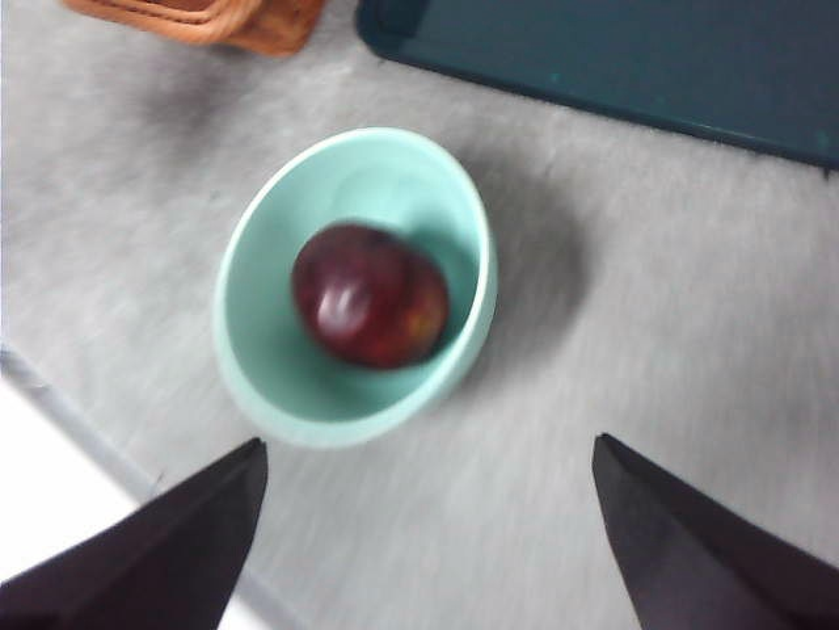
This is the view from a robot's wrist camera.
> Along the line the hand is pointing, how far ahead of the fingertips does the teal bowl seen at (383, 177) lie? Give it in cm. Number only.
16.3
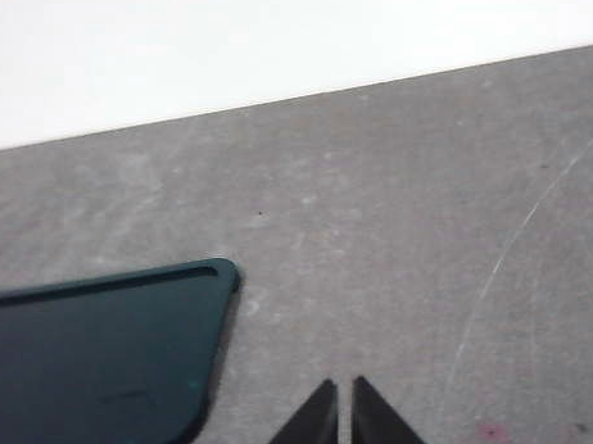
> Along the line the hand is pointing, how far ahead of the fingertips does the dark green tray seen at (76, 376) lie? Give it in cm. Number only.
17.8
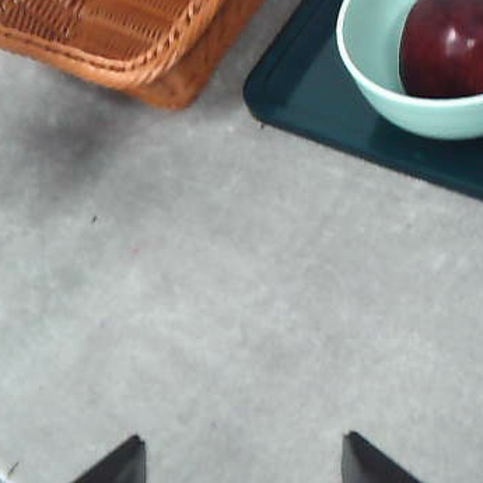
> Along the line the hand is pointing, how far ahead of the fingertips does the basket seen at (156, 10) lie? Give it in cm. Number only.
39.8
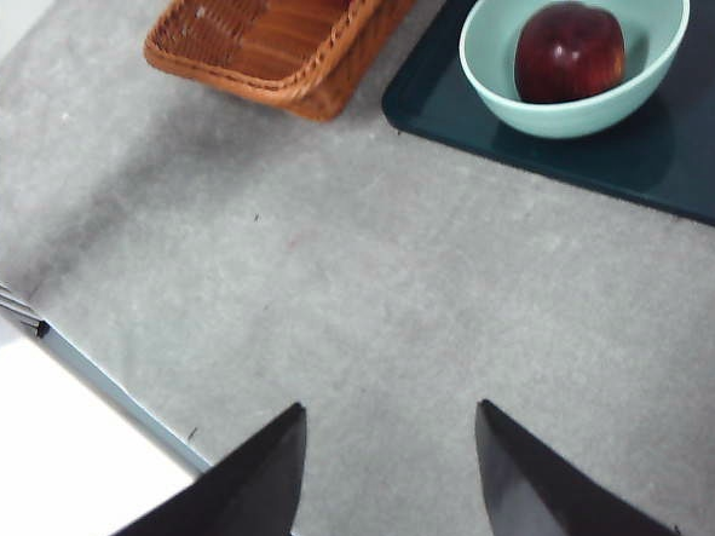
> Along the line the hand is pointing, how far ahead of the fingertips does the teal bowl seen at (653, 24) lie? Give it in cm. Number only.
23.8
